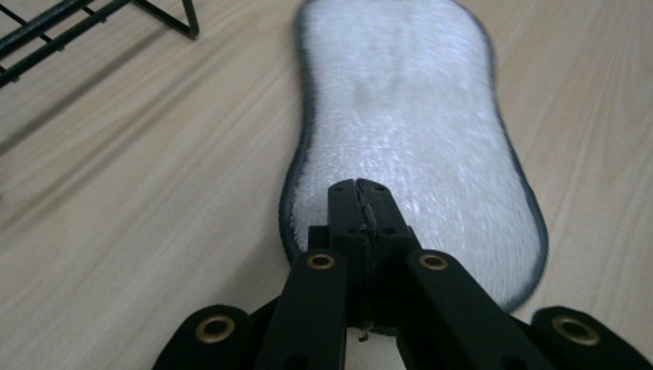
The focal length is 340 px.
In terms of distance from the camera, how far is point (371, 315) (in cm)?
7.9

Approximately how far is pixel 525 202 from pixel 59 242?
18.4cm

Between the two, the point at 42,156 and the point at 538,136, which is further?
the point at 538,136

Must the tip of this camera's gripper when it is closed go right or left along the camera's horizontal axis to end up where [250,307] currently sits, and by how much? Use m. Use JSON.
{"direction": "left", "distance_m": 0.036}

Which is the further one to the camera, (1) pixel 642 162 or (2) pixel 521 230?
(1) pixel 642 162

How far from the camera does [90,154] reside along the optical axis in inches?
5.30

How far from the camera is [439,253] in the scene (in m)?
0.074

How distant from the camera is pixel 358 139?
141 mm

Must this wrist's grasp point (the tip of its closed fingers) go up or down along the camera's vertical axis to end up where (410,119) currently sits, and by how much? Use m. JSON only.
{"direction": "up", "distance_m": 0.037}

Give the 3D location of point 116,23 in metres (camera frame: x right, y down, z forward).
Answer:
(-0.104, -0.079, 0.163)

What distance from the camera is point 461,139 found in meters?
0.149

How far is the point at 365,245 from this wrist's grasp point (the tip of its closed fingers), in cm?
3.6

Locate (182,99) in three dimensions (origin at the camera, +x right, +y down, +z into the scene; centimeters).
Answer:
(-6.5, -3.8, 14.9)

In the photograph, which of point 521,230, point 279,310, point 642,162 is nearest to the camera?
point 279,310

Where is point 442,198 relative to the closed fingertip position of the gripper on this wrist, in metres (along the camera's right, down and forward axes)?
(0.034, -0.003, 0.012)

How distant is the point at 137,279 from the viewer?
11.8 cm

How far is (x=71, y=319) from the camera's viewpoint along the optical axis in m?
0.111

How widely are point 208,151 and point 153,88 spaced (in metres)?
0.043

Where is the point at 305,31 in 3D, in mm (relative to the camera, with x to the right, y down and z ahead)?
(-11, -79, 172)

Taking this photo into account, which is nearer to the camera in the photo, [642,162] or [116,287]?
[116,287]

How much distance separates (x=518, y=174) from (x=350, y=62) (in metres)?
0.093

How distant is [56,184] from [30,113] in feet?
0.123

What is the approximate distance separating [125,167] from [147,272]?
0.146 ft

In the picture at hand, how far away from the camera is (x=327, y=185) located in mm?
122

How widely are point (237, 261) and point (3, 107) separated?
12.1 centimetres

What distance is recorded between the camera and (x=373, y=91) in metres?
0.155

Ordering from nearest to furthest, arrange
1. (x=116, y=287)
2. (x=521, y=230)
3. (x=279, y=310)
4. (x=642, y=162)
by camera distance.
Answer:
(x=279, y=310) < (x=116, y=287) < (x=521, y=230) < (x=642, y=162)
